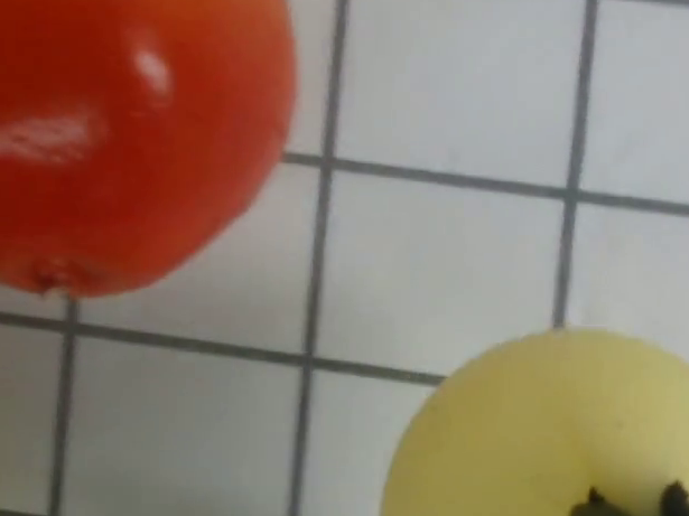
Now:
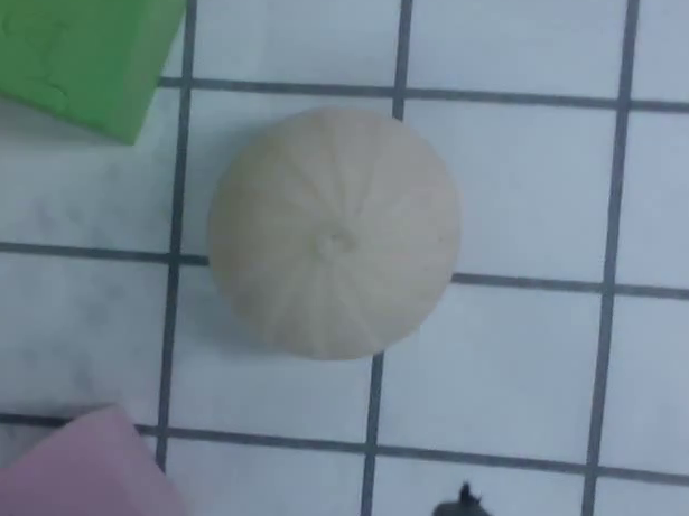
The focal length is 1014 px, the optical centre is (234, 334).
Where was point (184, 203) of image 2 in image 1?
out of view
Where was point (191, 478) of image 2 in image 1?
out of view
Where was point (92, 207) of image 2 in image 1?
out of view
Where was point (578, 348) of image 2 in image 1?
out of view
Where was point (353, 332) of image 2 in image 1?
out of view
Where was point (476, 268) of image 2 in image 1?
out of view
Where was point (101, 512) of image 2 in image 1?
out of view
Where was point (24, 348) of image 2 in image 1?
out of view
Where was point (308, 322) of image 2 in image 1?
out of view
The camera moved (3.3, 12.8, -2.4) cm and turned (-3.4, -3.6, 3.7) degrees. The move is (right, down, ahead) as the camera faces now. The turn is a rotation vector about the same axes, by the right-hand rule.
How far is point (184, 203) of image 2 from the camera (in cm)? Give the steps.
In image 1: out of view, so can't triangulate
Depth ≈ 23.5 cm
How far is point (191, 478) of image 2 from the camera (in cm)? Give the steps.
In image 1: out of view, so can't triangulate
Depth ≈ 23.6 cm
